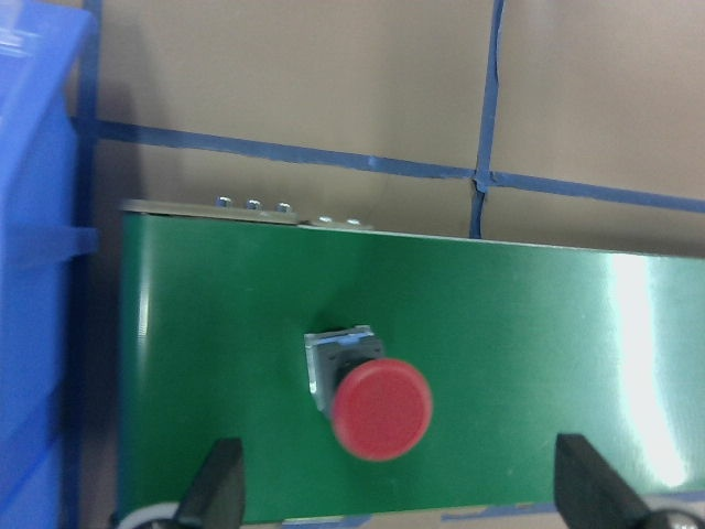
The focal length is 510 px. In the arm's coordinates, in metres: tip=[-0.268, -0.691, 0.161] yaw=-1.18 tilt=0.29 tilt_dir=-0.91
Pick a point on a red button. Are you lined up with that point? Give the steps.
Red button: pixel (382, 405)
Going straight down, the gripper lands at: (355, 405)
Offset right in the image ≈ 0.012 m
Offset up in the image ≈ 0.000 m
Image right, in the arm's axes = (cos(yaw), sin(yaw)) = (cos(-1.18), sin(-1.18)) = (0.381, -0.925)
Image up, in the arm's axes = (-sin(yaw), cos(yaw)) = (0.925, 0.381)
Move = offset right * image right + offset up * image up = 0.012 * (0.381, -0.925) + 0.000 * (0.925, 0.381) = (0.005, -0.011) m
Target = tip + move = (-0.268, -0.691) + (0.005, -0.011) = (-0.263, -0.702) m
Length of the move = sqrt(0.005^2 + (-0.011)^2) = 0.012 m
Lined up (within 0.02 m)? 0.012 < 0.02, so yes
